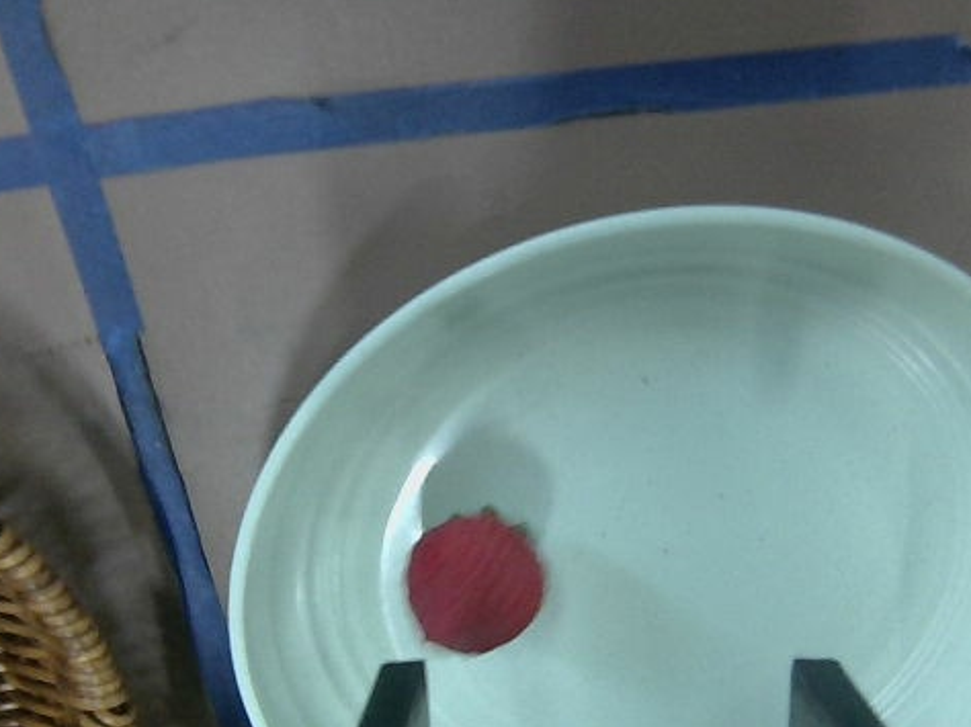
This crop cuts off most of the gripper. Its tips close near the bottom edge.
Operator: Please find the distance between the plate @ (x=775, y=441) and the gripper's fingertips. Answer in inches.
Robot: 3.3 inches
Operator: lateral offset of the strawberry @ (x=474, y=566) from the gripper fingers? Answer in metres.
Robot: Left by 0.029 metres
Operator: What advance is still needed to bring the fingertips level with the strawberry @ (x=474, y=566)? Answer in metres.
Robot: 0.062 metres
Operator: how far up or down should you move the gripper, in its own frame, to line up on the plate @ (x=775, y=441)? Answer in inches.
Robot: Up by 1.3 inches
